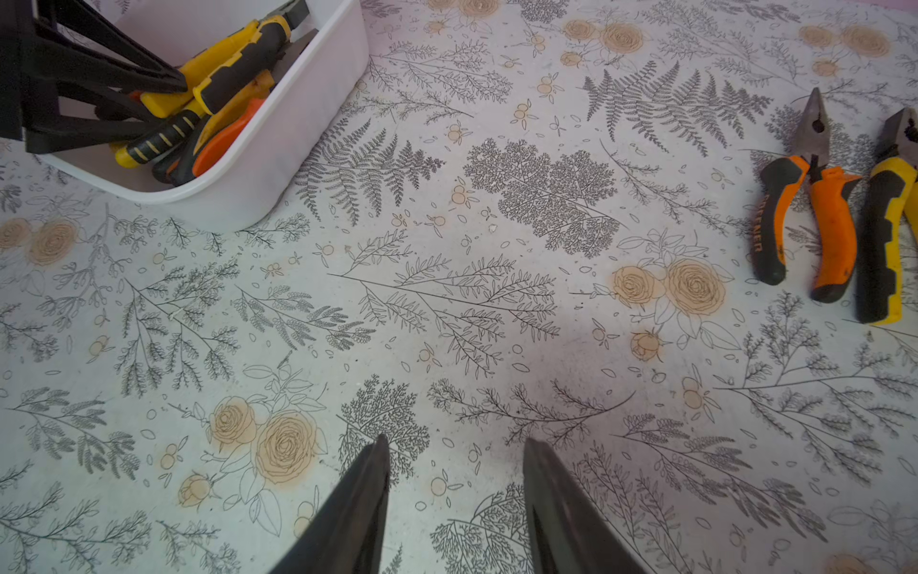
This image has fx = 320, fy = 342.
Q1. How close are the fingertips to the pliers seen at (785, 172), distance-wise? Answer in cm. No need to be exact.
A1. 30 centimetres

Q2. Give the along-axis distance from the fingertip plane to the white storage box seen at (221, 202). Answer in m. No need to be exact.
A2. 0.15 metres

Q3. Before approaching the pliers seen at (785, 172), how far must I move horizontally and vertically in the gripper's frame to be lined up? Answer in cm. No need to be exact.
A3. right: 23 centimetres, up: 5 centimetres

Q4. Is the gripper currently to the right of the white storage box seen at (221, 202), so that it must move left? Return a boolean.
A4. true

